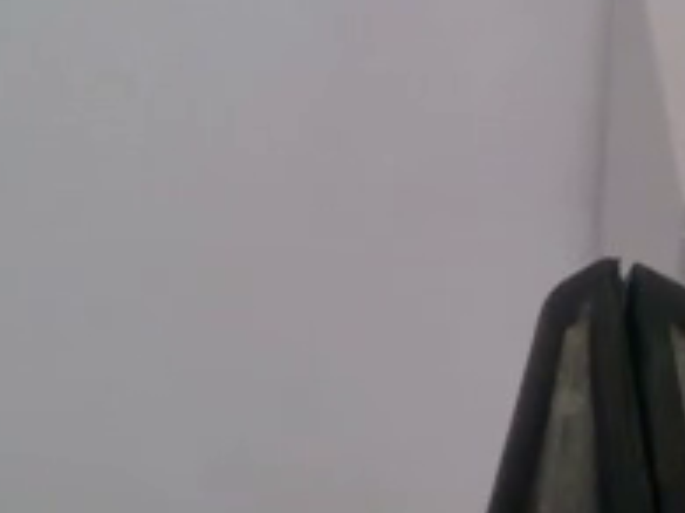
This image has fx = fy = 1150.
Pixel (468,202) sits 0.72 m from the camera.
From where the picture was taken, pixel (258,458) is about 0.87 m away.
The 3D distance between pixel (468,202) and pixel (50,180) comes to 0.25 m.
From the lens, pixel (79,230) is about 0.76 m away.
